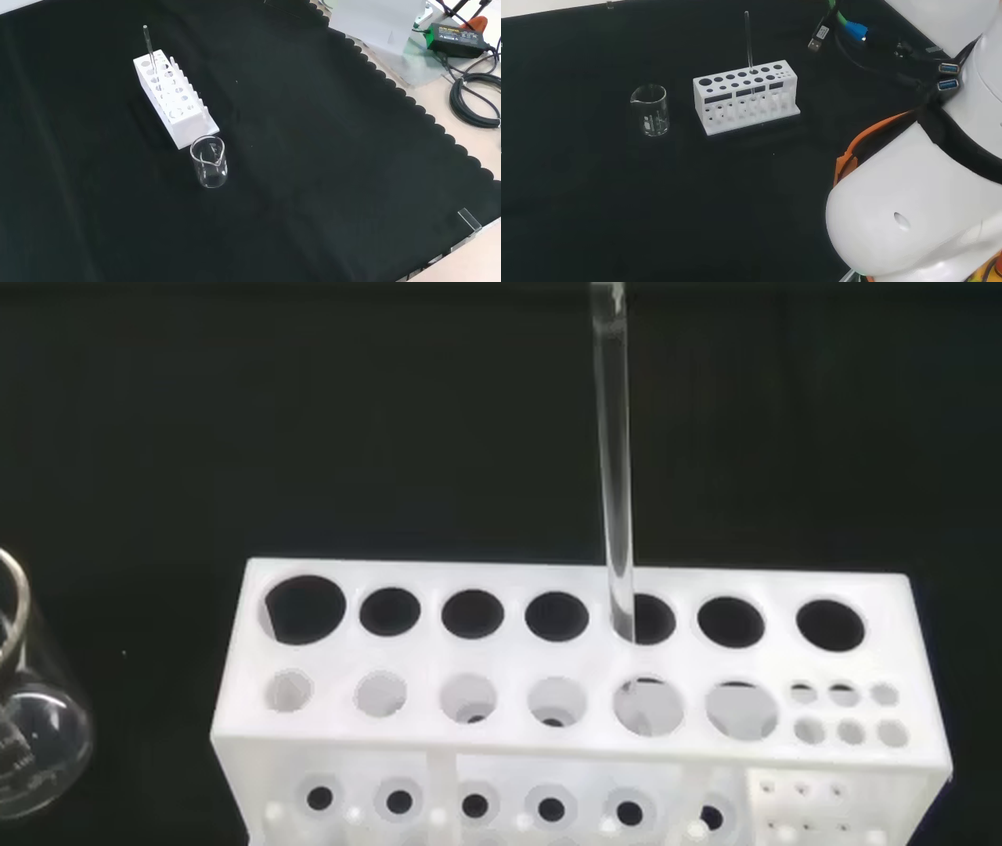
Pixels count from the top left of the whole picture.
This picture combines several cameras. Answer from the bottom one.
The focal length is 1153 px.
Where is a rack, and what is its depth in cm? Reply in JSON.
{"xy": [586, 724], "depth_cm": 36.2}
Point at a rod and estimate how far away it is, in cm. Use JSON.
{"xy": [613, 448], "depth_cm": 31.1}
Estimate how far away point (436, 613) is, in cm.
39.4
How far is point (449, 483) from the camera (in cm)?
54.7
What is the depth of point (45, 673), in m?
0.422
